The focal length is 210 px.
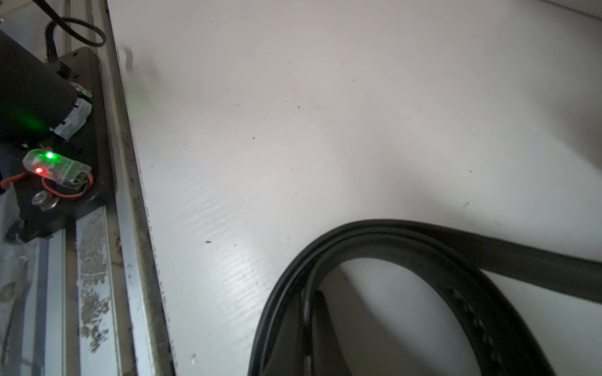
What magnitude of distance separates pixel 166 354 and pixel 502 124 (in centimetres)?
25.5

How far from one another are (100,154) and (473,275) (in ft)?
0.881

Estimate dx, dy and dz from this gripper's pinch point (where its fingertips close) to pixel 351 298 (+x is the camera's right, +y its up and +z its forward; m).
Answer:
(0.026, -0.005, 0.017)

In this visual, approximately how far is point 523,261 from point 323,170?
0.115 meters

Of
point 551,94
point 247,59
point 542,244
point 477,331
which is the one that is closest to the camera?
point 477,331

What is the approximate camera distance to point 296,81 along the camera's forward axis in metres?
0.190

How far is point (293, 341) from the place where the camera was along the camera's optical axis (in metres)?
0.067

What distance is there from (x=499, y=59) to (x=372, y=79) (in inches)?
4.07

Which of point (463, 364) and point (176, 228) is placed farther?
point (176, 228)

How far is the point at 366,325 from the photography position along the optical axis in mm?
107

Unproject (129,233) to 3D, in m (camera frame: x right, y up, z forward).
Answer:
(-0.124, -0.032, 0.150)

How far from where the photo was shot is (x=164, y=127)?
0.188 metres

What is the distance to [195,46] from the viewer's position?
0.762 feet

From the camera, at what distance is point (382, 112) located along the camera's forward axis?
16.4cm

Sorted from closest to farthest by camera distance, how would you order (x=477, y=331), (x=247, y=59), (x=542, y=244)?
(x=477, y=331) → (x=542, y=244) → (x=247, y=59)

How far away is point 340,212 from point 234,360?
96 mm

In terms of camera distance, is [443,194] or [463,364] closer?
[463,364]

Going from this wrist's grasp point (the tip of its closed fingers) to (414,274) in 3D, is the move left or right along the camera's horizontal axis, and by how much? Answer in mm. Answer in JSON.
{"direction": "right", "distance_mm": 60}

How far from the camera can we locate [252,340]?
114 millimetres

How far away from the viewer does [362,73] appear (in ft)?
0.604

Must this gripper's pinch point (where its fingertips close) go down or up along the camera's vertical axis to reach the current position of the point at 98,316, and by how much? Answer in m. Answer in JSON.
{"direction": "down", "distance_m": 0.025}

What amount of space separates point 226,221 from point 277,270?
48 millimetres

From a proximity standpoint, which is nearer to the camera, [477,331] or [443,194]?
[477,331]

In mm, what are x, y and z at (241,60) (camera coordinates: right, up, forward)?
(-62, 118, 212)

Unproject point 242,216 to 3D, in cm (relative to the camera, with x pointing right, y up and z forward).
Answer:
(-4.1, -2.0, 14.3)

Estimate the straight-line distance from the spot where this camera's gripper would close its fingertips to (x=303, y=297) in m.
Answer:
0.009

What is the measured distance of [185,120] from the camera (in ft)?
0.616
